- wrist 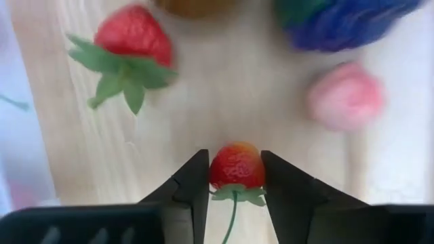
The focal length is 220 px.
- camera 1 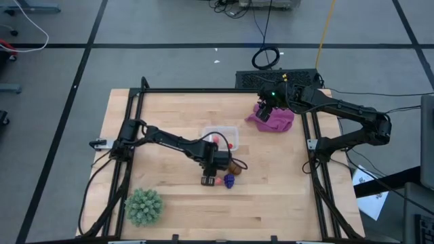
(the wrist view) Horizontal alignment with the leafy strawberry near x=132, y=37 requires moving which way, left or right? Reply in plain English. The side of the gripper that the leafy strawberry near x=132, y=37 is on is the left.
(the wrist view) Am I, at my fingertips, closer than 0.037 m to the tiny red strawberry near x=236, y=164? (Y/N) Y
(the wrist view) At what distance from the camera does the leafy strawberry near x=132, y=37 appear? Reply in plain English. Seen from the camera, the leafy strawberry near x=132, y=37 lies at a depth of 0.081 m.
